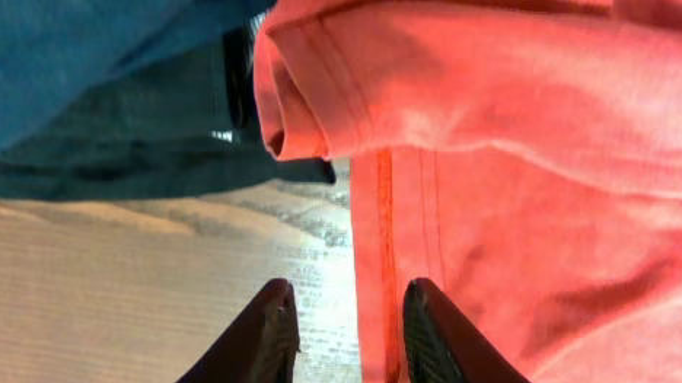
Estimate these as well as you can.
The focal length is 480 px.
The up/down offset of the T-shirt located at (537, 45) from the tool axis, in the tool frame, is 3 cm up.
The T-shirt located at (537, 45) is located 11 cm from the end effector's fingertips.
